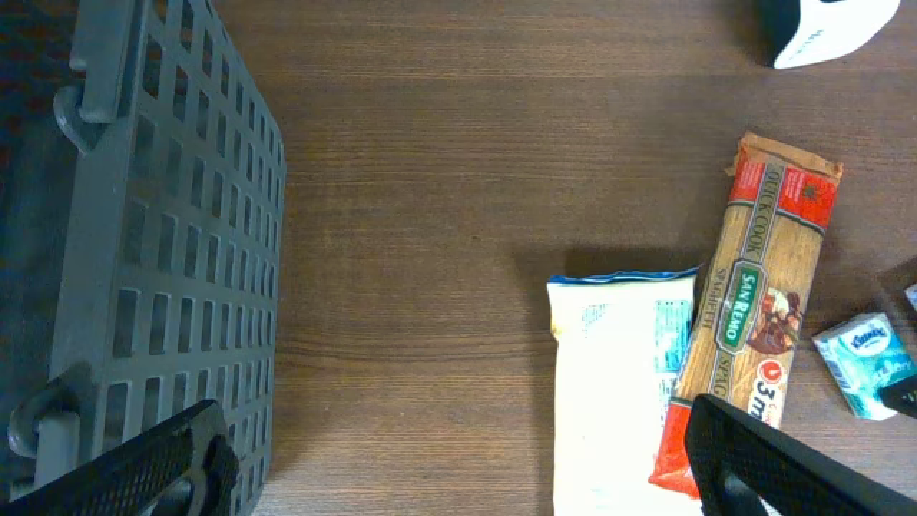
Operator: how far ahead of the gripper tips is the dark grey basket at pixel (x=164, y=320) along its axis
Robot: ~11.1 centimeters
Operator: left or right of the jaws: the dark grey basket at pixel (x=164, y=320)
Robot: left
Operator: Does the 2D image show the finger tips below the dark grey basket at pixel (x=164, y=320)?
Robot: yes
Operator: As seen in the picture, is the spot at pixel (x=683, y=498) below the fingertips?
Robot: yes
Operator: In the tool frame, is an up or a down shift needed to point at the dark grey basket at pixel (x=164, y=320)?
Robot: down
